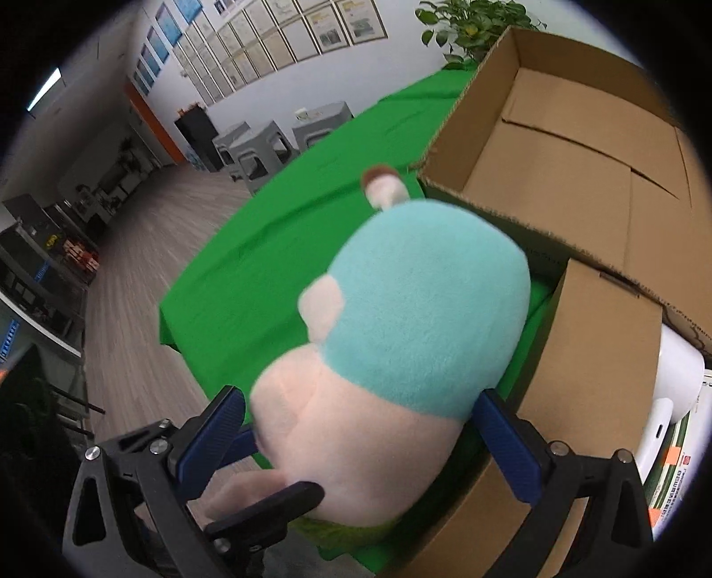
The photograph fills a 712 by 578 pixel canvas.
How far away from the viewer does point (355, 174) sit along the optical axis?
0.36m

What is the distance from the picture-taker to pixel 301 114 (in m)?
1.22

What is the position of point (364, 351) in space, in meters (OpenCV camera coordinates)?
(0.003, 0.020, 0.117)

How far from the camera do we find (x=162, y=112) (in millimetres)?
2877

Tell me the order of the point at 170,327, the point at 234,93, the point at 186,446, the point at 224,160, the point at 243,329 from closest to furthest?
the point at 186,446
the point at 243,329
the point at 170,327
the point at 234,93
the point at 224,160

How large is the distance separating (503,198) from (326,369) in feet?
0.68

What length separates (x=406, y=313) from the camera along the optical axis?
0.12 m

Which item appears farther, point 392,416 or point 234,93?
point 234,93

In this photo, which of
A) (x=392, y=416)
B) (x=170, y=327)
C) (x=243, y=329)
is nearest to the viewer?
(x=392, y=416)

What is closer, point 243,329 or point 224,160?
point 243,329

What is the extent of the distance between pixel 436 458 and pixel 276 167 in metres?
1.96

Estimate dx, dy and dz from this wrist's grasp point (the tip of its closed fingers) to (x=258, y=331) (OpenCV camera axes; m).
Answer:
(-0.103, -0.010, 0.140)

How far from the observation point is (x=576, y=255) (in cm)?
12.9

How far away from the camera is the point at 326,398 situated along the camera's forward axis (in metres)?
0.12

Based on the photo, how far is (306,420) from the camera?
11.3 centimetres

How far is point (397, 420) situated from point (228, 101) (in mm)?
3094

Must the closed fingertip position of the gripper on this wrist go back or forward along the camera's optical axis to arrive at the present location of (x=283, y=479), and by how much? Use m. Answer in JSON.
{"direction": "back", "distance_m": 0.025}

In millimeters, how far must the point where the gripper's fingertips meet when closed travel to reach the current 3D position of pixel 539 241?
145

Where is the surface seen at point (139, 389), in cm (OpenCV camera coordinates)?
(-146.2, 57.0, 133.8)

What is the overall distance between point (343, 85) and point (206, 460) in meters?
1.86

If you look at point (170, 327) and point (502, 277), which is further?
point (170, 327)

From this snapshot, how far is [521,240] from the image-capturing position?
0.16m

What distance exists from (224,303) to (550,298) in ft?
1.13

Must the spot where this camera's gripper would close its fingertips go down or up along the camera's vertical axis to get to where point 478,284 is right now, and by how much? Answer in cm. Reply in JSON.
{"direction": "up", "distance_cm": 4.6}

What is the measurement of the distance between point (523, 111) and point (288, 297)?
1.180 ft

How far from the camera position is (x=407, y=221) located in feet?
0.42

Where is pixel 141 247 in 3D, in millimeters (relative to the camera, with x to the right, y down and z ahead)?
(-2708, -720, 2577)
